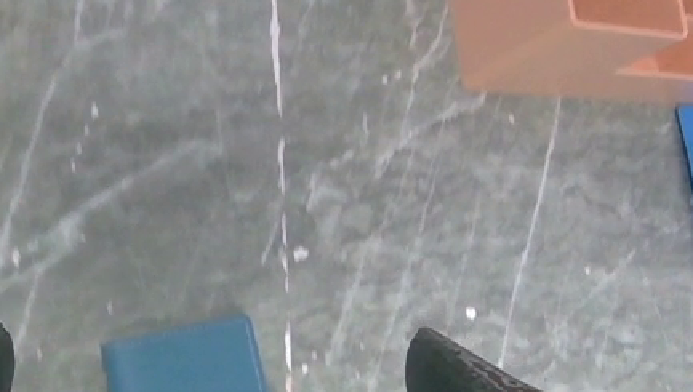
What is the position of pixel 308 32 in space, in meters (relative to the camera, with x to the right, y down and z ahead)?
(-0.024, -0.093, 0.406)

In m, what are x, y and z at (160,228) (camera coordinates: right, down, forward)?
(-0.092, 0.016, 0.334)

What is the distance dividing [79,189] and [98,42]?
0.257 ft

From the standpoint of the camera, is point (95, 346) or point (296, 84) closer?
point (95, 346)

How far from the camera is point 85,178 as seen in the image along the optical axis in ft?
1.06

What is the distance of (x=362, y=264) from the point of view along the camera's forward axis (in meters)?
0.39

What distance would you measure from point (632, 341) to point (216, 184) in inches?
11.57

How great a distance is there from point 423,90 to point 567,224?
0.424ft

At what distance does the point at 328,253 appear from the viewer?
1.241ft

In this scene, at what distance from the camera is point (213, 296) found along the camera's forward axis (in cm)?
34.0

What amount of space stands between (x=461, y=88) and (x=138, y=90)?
20.5cm

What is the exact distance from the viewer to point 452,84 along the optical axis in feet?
1.47

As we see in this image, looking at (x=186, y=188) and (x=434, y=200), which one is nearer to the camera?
(x=186, y=188)

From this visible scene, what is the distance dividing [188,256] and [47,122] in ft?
0.31

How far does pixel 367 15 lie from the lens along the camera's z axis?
430mm

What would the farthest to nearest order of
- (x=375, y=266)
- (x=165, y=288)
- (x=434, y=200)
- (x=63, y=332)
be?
(x=434, y=200) > (x=375, y=266) > (x=165, y=288) > (x=63, y=332)

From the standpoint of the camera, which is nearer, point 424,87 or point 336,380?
point 336,380

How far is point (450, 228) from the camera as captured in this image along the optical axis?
42.2cm

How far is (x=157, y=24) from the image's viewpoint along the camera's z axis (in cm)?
36.1

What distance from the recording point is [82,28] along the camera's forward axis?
34.0 centimetres

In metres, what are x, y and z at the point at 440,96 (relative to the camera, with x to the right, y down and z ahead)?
(0.055, -0.060, 0.443)

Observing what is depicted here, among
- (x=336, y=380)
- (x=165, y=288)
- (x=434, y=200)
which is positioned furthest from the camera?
(x=434, y=200)

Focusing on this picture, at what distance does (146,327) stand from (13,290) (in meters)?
0.06
